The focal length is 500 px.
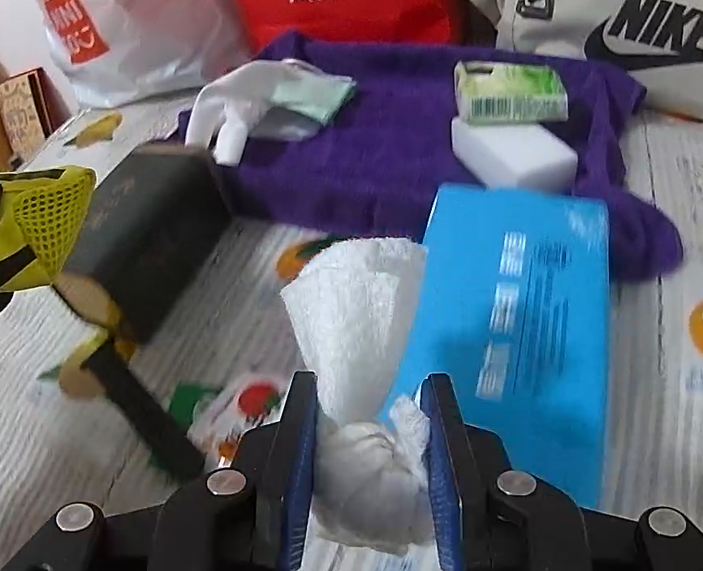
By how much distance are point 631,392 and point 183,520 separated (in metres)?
0.214

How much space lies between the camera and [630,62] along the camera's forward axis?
0.328 metres

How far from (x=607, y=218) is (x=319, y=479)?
18.5cm

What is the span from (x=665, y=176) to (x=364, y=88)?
0.897ft

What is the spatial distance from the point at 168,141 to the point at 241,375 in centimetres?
22.4

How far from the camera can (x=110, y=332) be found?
303 millimetres

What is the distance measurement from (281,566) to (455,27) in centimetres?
48.0

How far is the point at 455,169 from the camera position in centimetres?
33.3

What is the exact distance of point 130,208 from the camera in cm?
27.9

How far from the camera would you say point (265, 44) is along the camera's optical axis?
0.503 metres

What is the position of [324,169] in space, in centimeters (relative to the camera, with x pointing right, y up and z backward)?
(-2.0, 8.5, -36.1)

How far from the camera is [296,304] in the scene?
0.142 meters

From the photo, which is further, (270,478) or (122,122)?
(122,122)

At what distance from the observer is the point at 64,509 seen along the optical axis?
0.223 ft

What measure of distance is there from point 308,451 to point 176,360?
0.204 metres

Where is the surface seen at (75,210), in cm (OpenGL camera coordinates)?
(-11.8, 3.1, -18.9)

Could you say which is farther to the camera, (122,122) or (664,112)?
(122,122)

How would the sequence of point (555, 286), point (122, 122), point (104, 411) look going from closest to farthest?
point (555, 286), point (104, 411), point (122, 122)

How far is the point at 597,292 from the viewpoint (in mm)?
184

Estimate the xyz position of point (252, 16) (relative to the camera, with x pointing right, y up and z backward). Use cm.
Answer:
(-11.0, 29.0, -48.0)

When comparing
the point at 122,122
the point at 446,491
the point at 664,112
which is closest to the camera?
the point at 446,491

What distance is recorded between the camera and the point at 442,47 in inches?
15.81
